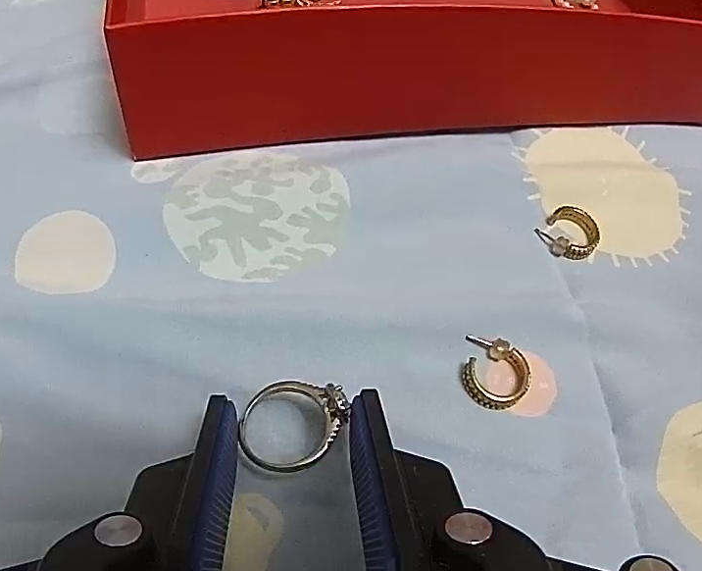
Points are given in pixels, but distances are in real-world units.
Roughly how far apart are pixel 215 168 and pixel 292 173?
0.024 m

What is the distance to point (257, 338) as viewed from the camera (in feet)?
0.487

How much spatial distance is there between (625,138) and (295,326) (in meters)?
0.148

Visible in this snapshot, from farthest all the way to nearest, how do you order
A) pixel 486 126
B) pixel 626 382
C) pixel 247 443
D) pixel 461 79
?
1. pixel 486 126
2. pixel 461 79
3. pixel 626 382
4. pixel 247 443

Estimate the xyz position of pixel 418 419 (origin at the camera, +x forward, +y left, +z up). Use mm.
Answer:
(143, -16, -32)

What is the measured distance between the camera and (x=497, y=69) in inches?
6.95

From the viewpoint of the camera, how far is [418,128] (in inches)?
7.55

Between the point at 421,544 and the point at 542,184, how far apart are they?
142mm

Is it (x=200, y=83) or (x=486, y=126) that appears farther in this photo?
(x=486, y=126)

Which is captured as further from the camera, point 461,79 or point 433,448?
point 461,79

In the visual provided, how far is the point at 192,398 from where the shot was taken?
13.7 cm

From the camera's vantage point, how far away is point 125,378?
0.137 meters

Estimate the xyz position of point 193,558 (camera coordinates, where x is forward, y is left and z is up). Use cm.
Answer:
(7.2, 2.0, -3.6)

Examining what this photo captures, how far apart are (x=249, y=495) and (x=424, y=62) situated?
0.415 feet

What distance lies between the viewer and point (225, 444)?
0.108 metres

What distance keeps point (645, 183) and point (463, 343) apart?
0.337 ft

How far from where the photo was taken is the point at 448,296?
16.3 centimetres

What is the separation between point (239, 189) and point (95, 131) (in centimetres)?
5.6

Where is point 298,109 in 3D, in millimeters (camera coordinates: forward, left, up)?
(174, 15, 52)

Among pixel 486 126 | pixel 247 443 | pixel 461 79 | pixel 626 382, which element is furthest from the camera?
pixel 486 126

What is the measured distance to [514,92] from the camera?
0.613 ft

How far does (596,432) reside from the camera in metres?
0.146

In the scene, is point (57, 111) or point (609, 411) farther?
point (57, 111)
